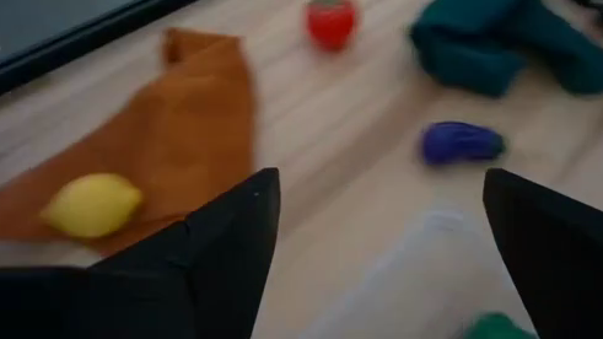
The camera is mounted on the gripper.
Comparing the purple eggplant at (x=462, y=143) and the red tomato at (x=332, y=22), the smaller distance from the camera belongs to the purple eggplant.
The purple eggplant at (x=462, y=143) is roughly 3.2 cm across.
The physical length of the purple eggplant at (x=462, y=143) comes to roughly 6.7 cm.
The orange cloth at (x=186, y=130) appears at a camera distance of 29.8 cm.
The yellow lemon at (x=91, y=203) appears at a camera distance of 26.3 cm.
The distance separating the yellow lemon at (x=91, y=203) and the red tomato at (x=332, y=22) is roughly 24.2 cm.
